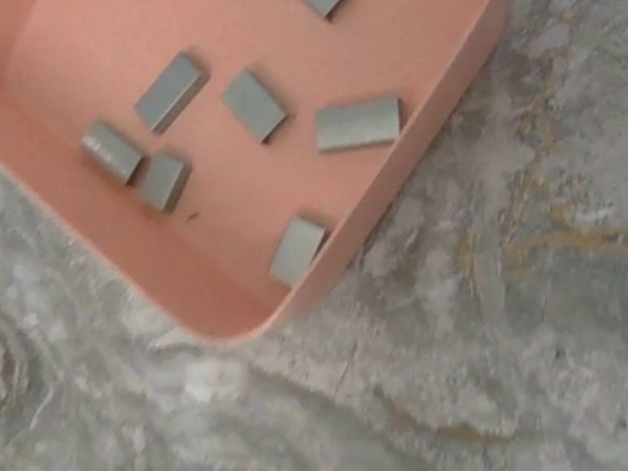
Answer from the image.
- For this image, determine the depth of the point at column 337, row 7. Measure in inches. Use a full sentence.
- Relative to the camera, the point at column 337, row 7 sits at a depth of 9 inches.
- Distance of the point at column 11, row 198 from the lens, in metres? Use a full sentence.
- In camera coordinates, the point at column 11, row 198 has a depth of 0.27 metres.
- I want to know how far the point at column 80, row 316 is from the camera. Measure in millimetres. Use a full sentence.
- The camera sees the point at column 80, row 316 at a depth of 248 millimetres.
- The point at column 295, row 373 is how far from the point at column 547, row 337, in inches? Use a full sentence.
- The direct distance between the point at column 547, row 337 and the point at column 295, row 373 works out to 3 inches.
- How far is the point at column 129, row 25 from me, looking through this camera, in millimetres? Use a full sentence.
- Relative to the camera, the point at column 129, row 25 sits at a depth of 249 millimetres.
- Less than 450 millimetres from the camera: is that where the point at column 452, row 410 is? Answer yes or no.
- yes
